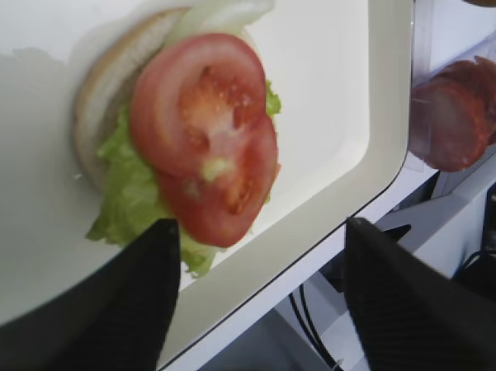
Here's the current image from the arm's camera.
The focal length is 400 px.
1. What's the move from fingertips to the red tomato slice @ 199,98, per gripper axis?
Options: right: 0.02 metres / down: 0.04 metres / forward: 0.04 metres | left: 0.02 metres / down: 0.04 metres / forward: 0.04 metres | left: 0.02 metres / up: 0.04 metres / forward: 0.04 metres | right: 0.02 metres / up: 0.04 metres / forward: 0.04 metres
left: 0.02 metres / up: 0.04 metres / forward: 0.04 metres
